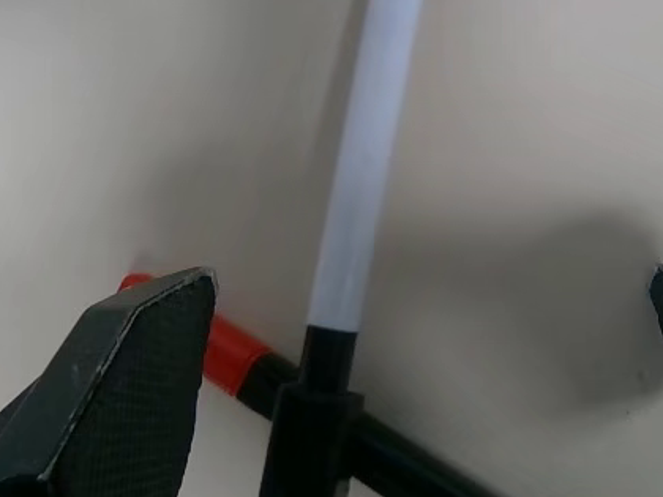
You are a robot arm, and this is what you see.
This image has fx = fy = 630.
Looking through the camera, the surface at (417, 51) is about 10.7 cm away.
The z-distance from the camera to the surface at (355, 294) is 10.7 cm.
The actual distance between the surface at (297, 30) and the surface at (355, 294) is close to 5.0 cm.
The 3D distance between the surface at (417, 51) and the surface at (518, 384) comes to 6.0 cm.
From the viewpoint of this photo, the surface at (518, 384) is 10.3 cm away.
In camera coordinates, the surface at (297, 30) has a depth of 11.6 cm.
The surface at (586, 450) sits 9.9 cm from the camera.
